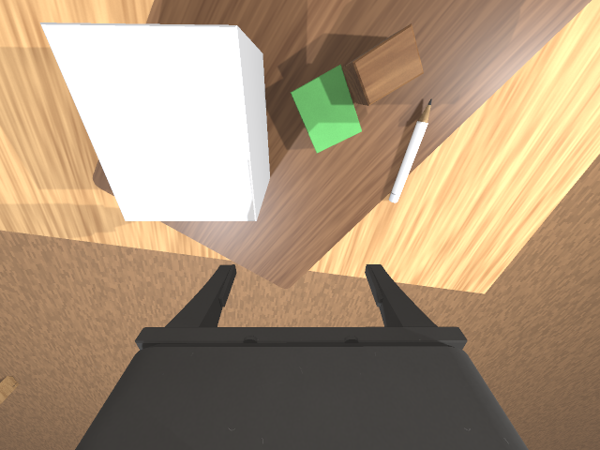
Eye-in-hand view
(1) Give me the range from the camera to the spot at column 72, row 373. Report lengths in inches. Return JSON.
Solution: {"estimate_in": 70.4}
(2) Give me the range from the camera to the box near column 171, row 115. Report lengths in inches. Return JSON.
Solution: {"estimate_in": 4.4}
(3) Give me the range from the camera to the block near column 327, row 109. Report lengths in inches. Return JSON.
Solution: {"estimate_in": 6.7}
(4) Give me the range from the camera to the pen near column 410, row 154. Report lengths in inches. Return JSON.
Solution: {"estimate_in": 7.9}
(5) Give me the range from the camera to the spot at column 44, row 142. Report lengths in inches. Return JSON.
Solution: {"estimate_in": 7.9}
